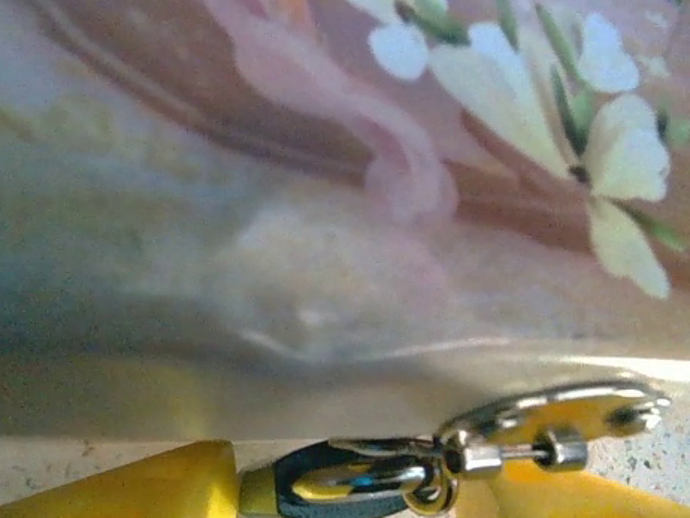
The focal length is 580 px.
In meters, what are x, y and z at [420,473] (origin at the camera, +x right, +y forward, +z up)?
(0.011, 0.082, -0.030)

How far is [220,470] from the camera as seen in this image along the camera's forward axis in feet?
0.268

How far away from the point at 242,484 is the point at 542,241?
0.244ft

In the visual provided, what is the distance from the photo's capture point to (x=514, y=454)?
60 millimetres

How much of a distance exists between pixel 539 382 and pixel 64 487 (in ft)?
0.197

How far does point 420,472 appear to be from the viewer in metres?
0.082

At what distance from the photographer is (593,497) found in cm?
7.1

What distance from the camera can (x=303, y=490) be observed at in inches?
3.40

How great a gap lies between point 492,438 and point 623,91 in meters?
0.035

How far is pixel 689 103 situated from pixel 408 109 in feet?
0.123

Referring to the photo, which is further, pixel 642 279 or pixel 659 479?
pixel 659 479

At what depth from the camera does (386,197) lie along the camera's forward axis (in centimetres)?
3.9

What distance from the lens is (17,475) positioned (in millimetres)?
94

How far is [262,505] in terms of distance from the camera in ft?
0.321

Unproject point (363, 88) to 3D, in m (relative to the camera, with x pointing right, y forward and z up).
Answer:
(0.001, 0.041, 0.012)

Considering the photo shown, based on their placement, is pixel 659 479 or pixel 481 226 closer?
pixel 481 226

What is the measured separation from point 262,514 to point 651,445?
117mm

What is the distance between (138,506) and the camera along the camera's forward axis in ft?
0.227

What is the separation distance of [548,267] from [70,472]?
0.293 feet

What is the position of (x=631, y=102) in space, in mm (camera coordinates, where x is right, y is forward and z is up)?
(27, 55, 15)
